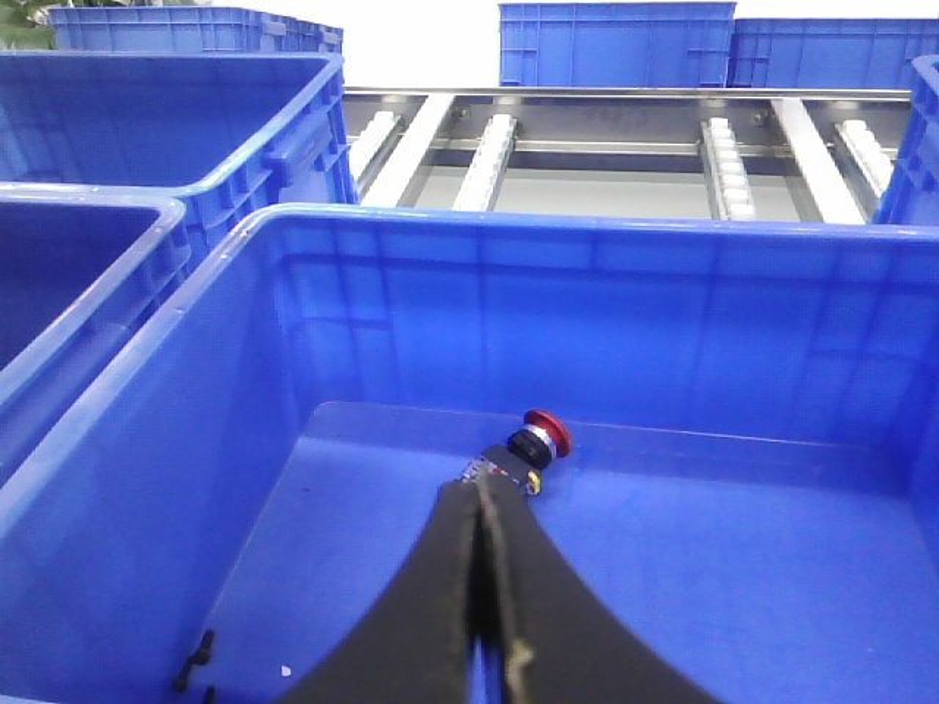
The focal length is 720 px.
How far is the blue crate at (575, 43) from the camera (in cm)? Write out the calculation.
True size ≈ 41.7 cm
Edges: (502, 44), (729, 44)
Size in the image = 729 - 502 = 227 px
Distance = focal length · true size / size in the image = 720 · 41.7 / 227 = 132.3 cm
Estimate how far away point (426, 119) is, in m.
1.020
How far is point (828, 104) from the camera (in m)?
0.991
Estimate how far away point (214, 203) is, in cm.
49.9
